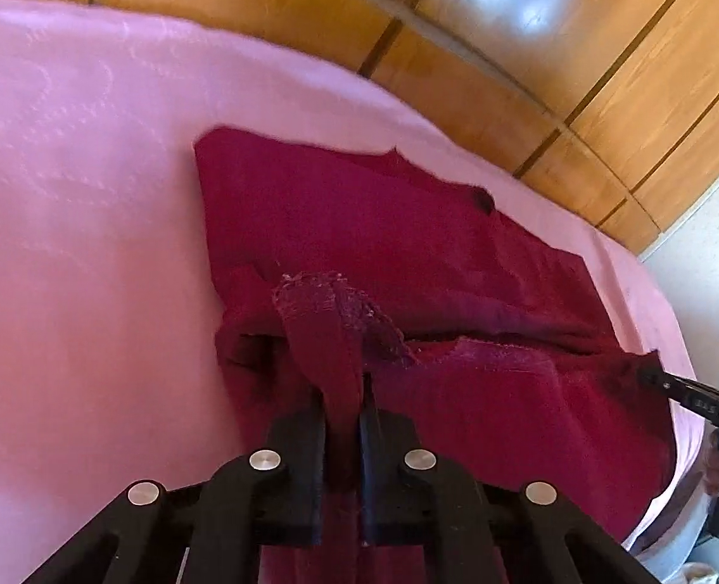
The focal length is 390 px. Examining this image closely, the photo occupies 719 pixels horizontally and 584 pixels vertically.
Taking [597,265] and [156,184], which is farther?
[597,265]

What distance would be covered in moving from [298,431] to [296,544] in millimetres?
29

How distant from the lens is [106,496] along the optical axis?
11.2 centimetres

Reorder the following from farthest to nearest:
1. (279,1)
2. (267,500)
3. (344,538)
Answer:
(279,1)
(344,538)
(267,500)

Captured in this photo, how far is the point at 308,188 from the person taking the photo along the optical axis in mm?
253

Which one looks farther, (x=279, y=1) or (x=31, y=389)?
(x=279, y=1)

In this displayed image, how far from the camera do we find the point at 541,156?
68.1 cm

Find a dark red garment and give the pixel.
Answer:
(405, 246)

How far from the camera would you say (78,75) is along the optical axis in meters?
0.216

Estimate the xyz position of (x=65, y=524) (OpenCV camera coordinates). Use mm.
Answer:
(-110, 90, 96)

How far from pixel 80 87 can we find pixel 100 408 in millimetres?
244

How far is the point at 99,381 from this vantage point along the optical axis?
137 mm

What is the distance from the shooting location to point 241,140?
9.88 inches

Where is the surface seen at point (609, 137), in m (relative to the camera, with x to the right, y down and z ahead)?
(0.539, -0.326, 0.660)

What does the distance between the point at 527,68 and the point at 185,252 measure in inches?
23.77

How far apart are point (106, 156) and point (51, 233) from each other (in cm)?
7.0

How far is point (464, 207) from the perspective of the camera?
361mm

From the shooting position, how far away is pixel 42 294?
0.450 feet
